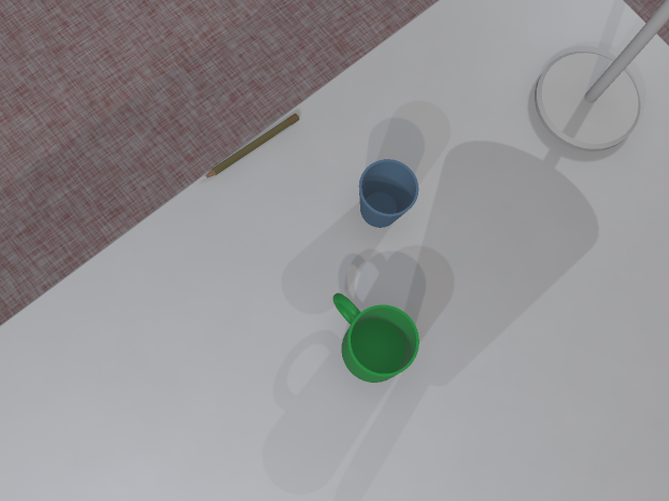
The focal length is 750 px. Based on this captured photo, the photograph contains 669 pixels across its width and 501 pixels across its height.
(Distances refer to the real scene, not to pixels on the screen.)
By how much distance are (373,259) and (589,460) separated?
34.3 cm

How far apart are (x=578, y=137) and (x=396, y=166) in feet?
0.847

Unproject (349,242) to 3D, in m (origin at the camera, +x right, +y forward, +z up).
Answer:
(0.018, 0.909, 0.010)

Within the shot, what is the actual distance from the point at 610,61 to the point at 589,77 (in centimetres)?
3.8

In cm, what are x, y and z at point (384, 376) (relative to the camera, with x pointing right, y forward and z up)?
(5.3, 79.0, -13.4)

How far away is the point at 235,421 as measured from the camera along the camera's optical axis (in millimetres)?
846

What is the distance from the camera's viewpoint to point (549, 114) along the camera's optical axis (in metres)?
0.951

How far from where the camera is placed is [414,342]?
81.1 centimetres

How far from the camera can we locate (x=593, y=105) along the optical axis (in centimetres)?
95.9

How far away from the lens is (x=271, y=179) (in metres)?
0.922

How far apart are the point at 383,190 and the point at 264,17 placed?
3.106 feet

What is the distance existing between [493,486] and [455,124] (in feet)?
1.460

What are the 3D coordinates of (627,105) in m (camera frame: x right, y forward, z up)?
(0.378, 0.962, 0.187)

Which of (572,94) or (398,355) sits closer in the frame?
(398,355)

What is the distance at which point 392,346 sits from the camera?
2.876 ft

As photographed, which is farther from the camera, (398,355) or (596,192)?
(596,192)

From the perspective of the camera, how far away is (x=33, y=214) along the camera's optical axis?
1.563 meters

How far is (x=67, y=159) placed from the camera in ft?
5.242

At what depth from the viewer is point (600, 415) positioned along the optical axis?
34.58 inches

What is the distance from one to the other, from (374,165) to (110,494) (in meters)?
0.467
